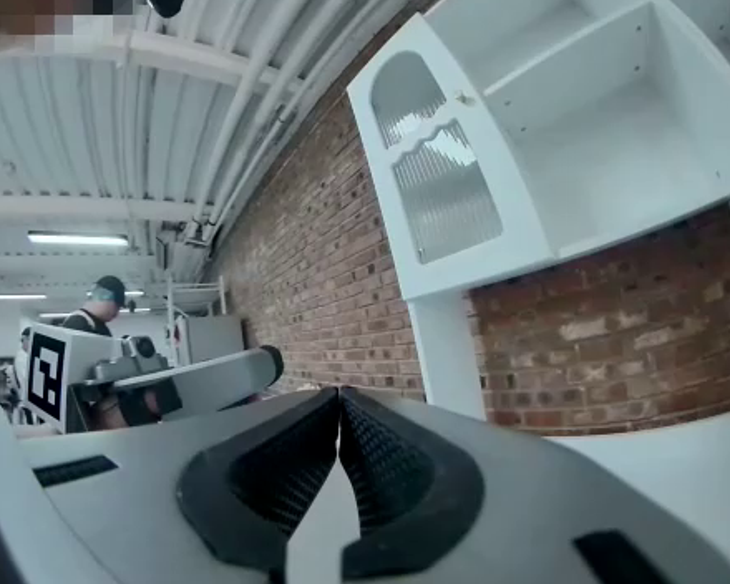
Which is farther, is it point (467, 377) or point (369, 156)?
point (467, 377)

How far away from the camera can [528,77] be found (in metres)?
0.315

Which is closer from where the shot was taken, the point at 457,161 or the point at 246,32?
the point at 457,161

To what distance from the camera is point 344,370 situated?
123.7 centimetres

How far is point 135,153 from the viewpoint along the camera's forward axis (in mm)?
1447

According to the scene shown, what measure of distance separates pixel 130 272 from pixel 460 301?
202.67 inches

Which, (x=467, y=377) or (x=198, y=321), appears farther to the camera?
(x=198, y=321)

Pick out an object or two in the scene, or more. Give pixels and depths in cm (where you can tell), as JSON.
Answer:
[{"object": "person", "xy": [108, 302]}, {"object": "small knob", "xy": [467, 98], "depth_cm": 37.1}]

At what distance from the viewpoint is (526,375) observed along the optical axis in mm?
647

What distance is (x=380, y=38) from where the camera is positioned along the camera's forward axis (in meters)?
0.858

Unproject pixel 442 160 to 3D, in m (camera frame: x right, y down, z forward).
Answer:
(0.158, -0.257, 0.445)

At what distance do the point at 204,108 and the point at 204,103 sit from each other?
4.9cm

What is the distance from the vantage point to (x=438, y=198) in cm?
46.7

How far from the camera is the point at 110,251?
2.688 m

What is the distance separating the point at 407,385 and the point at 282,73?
1606 mm

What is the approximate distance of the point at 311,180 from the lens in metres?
1.330

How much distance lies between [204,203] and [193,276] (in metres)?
2.421

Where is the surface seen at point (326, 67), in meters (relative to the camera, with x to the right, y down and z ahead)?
(-0.188, -1.188, 1.004)
